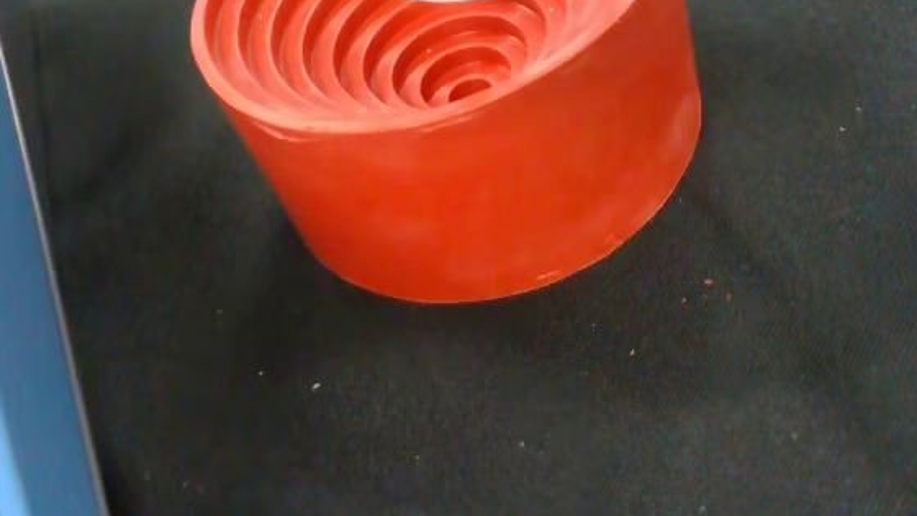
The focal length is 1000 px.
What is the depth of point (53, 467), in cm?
15.1
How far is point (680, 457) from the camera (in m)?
0.158
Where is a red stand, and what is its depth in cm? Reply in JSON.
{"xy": [442, 130], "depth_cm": 15.8}
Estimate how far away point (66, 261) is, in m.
0.235
